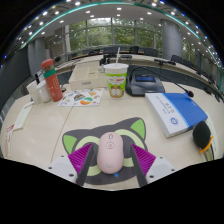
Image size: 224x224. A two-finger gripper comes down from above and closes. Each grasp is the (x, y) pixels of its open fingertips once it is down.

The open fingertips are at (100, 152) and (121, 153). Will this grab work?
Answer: No

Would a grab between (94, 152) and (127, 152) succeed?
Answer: Yes

